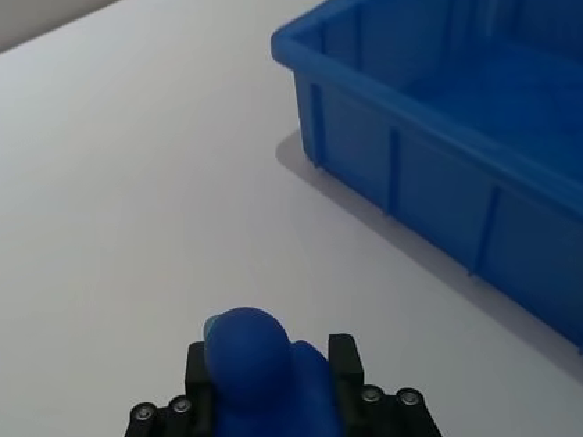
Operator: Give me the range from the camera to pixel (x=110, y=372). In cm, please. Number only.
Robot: 22.8
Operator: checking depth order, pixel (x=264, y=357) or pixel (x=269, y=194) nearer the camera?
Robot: pixel (x=264, y=357)
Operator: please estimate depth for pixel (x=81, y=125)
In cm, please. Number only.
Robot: 32.7
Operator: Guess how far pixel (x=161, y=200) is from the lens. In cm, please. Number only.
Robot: 28.7
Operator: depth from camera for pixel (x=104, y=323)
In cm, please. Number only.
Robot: 24.1
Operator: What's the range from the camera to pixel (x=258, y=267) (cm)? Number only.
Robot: 26.1
